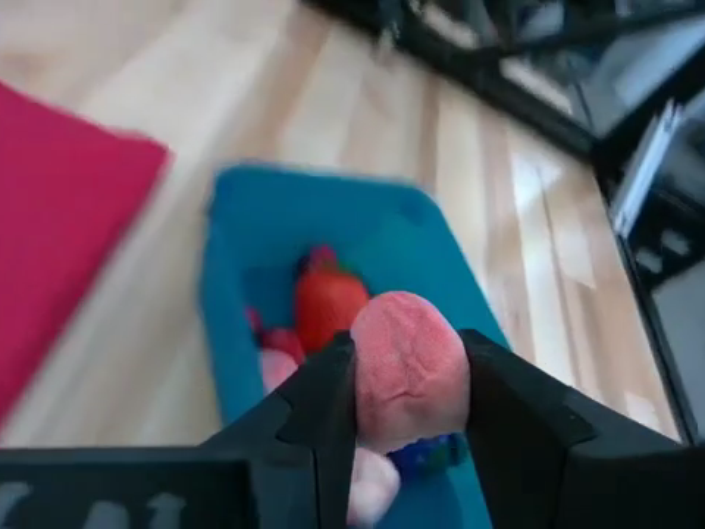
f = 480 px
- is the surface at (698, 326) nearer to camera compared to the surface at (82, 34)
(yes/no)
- No.
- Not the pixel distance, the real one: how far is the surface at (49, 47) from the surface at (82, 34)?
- 2.9 centimeters.
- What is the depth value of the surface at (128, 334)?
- 21.6 centimeters.
